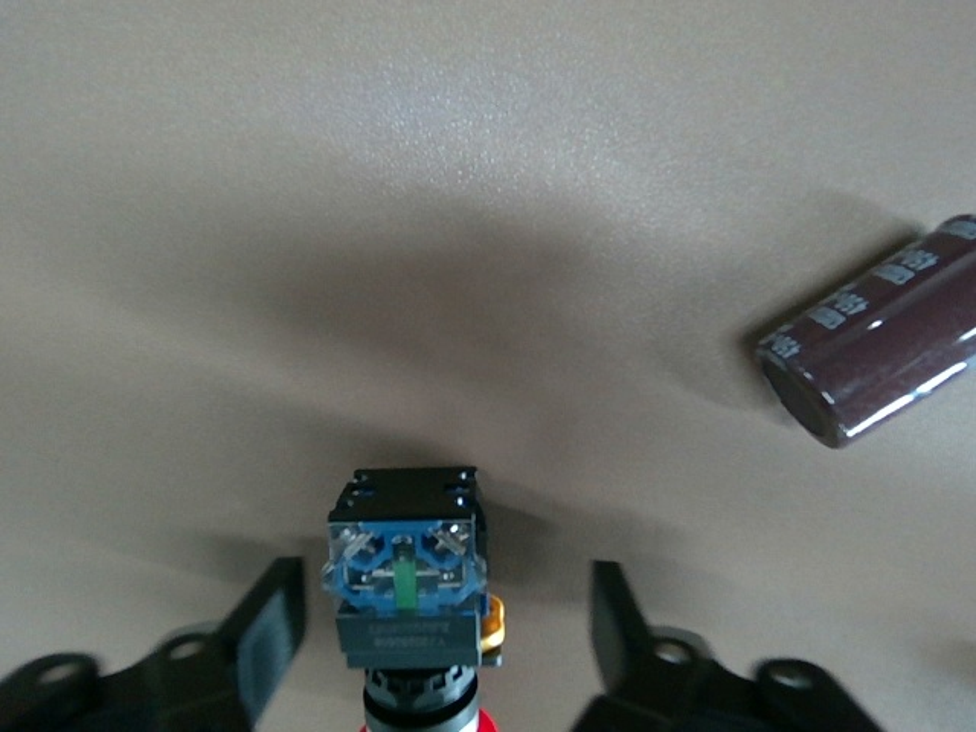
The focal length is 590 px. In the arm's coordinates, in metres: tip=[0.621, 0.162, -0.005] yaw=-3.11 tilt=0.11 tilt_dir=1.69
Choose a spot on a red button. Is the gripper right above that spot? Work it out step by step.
Red button: pixel (407, 586)
Going straight down, the gripper lands at: (452, 583)
Error right in the image: about -0.007 m
Error up in the image: about 0.019 m
Image right, in the arm's axes = (cos(yaw), sin(yaw)) = (cos(-3.11), sin(-3.11)) = (-1.000, -0.032)
Image up, in the arm's axes = (-sin(yaw), cos(yaw)) = (0.032, -1.000)
Move = error right * image right + error up * image up = -0.007 * (-1.000, -0.032) + 0.019 * (0.032, -1.000) = (0.008, -0.019) m
Goal = tip + move = (0.621, 0.162) + (0.008, -0.019) = (0.629, 0.143) m
Length of the move = sqrt(0.008^2 + (-0.019)^2) = 0.021 m
Lined up (within 0.02 m)? 0.021 >= 0.02, so no
